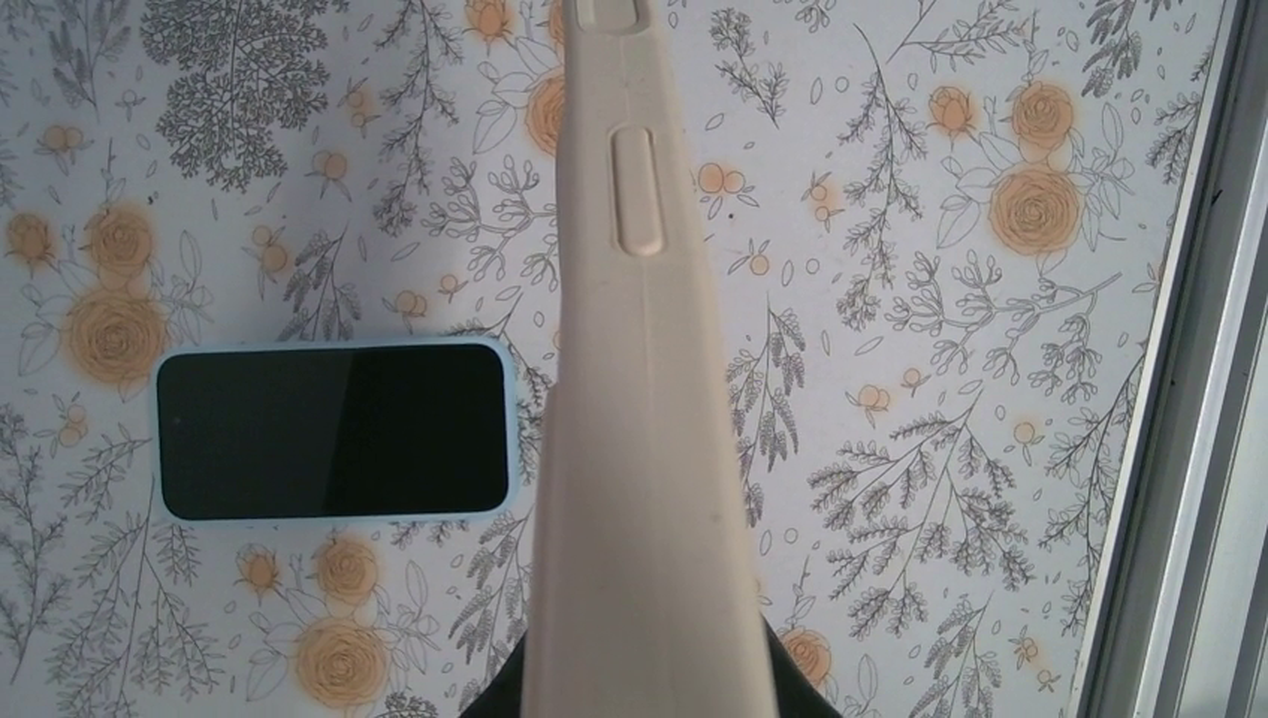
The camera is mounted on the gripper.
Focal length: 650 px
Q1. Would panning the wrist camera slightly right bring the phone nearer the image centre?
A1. no

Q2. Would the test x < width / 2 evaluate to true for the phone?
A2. yes

